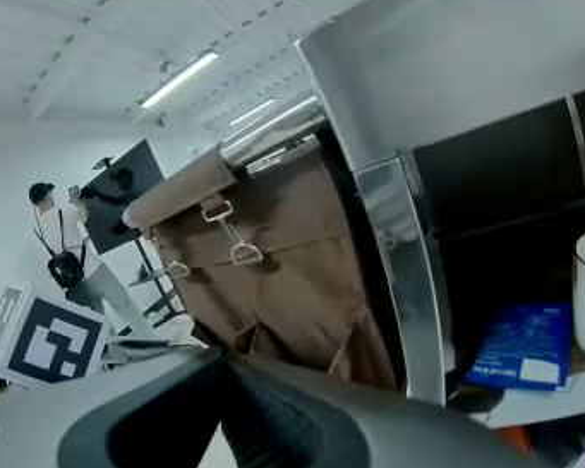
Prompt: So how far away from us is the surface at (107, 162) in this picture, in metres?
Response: 1.877

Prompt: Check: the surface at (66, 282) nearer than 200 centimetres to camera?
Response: yes

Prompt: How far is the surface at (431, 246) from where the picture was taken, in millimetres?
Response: 150

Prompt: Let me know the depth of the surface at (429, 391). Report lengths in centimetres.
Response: 17.8

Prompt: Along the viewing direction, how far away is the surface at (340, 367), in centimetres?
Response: 19.5

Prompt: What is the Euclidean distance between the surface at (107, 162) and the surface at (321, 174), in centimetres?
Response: 245.3

